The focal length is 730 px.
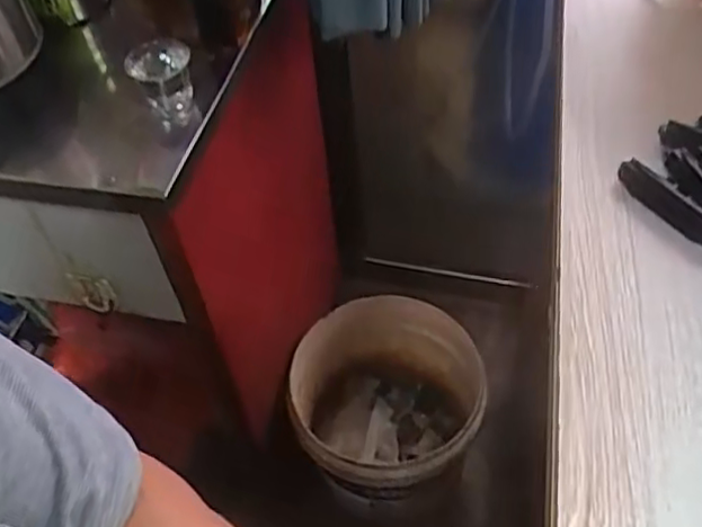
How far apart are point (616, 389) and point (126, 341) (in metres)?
0.74

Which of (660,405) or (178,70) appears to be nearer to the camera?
(660,405)

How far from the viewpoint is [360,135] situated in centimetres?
127.9

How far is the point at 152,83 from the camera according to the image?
1.932 ft

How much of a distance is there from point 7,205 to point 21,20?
5.97 inches

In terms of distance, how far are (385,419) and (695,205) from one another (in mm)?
745

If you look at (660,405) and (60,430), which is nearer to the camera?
(60,430)

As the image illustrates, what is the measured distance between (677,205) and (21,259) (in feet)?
1.82

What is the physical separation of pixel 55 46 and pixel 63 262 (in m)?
0.20

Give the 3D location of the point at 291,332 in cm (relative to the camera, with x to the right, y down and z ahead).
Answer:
(-7.7, 8.9, 93.9)

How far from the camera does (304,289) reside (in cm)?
90.1

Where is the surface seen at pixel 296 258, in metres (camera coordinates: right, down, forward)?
(-0.065, -0.006, 0.872)

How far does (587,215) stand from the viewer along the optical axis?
45.7 centimetres

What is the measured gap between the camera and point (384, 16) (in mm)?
690

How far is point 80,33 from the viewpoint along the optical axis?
690 millimetres

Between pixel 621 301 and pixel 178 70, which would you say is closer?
pixel 621 301

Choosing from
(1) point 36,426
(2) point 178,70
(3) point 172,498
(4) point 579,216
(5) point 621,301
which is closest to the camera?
(1) point 36,426

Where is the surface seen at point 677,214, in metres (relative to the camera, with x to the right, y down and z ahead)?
(0.200, -0.030, 0.446)

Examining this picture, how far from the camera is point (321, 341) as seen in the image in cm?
102.2

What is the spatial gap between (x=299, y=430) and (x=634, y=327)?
0.62 m

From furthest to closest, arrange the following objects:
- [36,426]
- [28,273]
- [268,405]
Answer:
1. [268,405]
2. [28,273]
3. [36,426]

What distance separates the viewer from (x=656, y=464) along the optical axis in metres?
0.36

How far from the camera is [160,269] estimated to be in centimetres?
64.2
